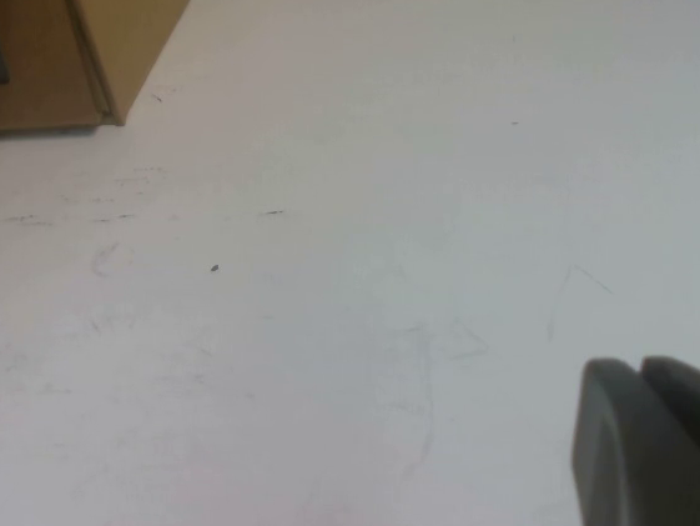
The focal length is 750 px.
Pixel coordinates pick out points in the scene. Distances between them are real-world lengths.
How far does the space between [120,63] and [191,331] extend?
0.23 m

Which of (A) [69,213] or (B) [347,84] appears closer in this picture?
(A) [69,213]

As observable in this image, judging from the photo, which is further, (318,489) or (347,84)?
(347,84)

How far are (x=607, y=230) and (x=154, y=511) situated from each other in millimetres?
236

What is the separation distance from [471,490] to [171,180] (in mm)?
252

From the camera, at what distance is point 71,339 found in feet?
1.09

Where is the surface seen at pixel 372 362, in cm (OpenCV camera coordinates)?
(0.9, 4.1, 30.6)

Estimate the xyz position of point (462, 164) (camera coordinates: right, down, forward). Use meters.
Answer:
(0.061, -0.054, 0.411)

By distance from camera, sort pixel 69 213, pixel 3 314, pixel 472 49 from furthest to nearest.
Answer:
1. pixel 472 49
2. pixel 69 213
3. pixel 3 314

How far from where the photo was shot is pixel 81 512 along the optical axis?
0.26m

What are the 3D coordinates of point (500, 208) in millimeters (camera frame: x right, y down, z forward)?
(75, -27, 378)

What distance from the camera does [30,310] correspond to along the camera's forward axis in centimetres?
35.0

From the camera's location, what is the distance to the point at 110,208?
40.8 cm

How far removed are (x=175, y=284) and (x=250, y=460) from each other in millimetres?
112

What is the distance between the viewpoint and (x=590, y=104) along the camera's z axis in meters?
0.45

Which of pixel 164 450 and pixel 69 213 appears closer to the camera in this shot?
pixel 164 450

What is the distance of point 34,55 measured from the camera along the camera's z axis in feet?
1.44

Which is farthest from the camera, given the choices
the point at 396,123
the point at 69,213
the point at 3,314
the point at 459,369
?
the point at 396,123

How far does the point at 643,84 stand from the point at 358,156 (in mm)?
180

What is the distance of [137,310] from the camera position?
1.127 feet

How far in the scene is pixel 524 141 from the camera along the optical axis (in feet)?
1.39

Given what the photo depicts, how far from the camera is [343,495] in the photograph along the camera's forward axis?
0.26 m

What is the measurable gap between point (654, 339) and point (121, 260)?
0.25m
